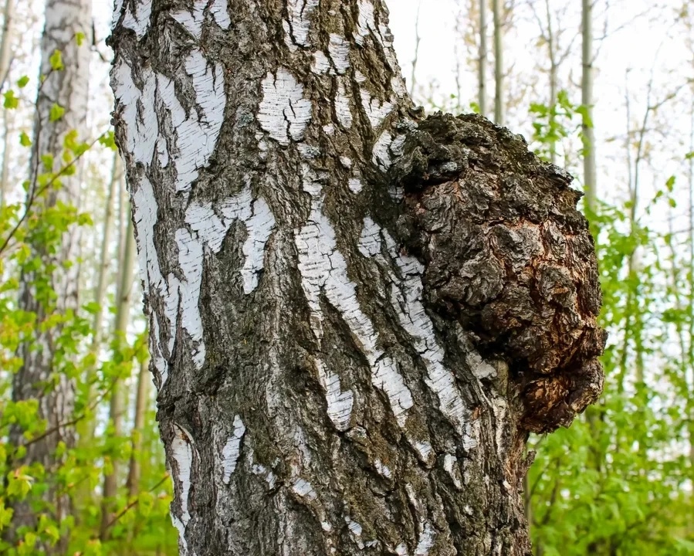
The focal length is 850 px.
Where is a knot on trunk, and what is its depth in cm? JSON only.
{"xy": [506, 259], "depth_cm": 73.0}
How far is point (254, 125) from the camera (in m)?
0.754
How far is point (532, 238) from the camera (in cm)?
73.9
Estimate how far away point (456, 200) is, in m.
0.747
